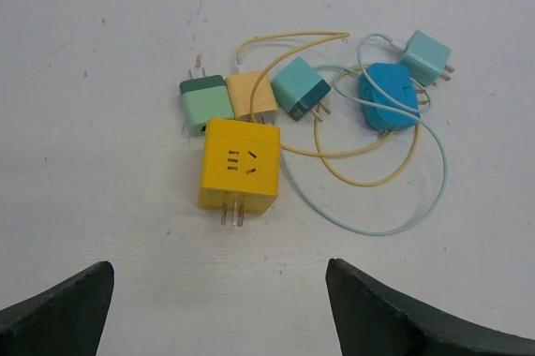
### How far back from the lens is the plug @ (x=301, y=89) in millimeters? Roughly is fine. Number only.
336

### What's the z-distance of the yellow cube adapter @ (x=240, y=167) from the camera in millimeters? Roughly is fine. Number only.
273

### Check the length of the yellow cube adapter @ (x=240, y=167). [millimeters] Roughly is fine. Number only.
87

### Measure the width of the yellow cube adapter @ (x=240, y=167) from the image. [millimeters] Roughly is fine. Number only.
56

